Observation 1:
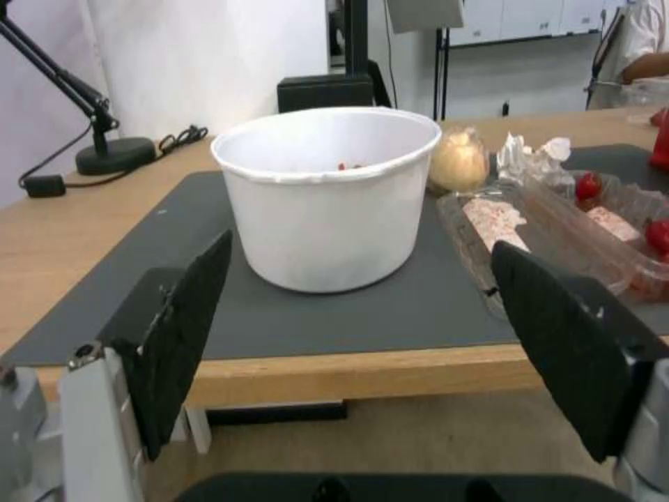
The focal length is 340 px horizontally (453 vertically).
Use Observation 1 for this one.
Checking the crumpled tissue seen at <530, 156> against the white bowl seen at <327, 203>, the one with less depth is the white bowl.
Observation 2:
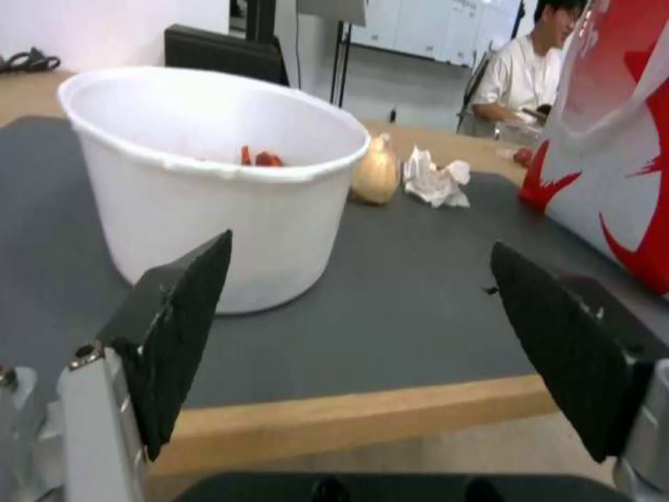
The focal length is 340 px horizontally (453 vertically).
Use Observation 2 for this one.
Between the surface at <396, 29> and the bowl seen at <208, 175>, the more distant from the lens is the surface at <396, 29>.
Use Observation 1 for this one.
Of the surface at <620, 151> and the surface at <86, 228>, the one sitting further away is the surface at <620, 151>.
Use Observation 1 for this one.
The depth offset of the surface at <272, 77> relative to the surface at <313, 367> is 56.1 cm.
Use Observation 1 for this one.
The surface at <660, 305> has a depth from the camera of 26.5 cm.
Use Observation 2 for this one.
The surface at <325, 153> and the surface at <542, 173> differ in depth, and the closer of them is the surface at <325, 153>.
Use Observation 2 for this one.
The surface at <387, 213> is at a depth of 41.7 cm.
